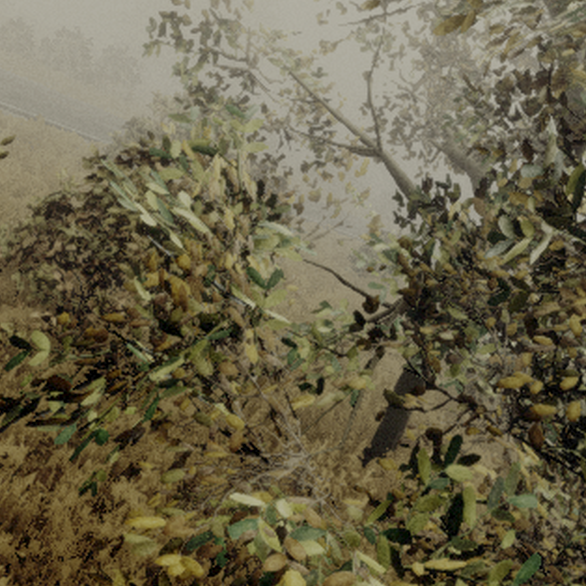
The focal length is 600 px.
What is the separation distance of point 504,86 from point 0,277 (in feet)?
20.0

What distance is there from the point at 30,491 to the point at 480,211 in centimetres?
428

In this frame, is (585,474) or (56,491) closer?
(585,474)

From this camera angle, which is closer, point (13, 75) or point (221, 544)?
point (221, 544)

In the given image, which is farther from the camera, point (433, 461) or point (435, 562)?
point (433, 461)

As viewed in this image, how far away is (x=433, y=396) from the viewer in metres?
11.1

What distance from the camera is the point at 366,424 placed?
9160mm

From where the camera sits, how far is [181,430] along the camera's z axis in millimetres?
6770

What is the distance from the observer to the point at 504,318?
15.0 ft

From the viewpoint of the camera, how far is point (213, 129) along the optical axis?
771 cm

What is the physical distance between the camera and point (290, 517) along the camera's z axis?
262 centimetres

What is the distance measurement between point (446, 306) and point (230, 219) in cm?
196

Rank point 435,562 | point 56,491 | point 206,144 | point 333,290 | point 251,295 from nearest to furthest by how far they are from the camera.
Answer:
point 435,562 < point 251,295 < point 206,144 < point 56,491 < point 333,290

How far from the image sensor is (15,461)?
18.2 ft

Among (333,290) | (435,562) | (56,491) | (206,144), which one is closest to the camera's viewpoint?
(435,562)

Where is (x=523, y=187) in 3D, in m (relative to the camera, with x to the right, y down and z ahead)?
(2.04, -0.96, 5.19)

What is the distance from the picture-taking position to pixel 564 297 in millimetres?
3076

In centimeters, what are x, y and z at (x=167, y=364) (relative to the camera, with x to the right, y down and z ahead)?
(-56, 29, 273)

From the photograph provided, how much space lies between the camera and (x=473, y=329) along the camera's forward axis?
15.4 feet

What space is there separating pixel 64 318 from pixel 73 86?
27.4 meters

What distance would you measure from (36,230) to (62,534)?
13.3 feet

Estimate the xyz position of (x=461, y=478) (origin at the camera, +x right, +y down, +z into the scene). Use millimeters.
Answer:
(861, 906, 3246)
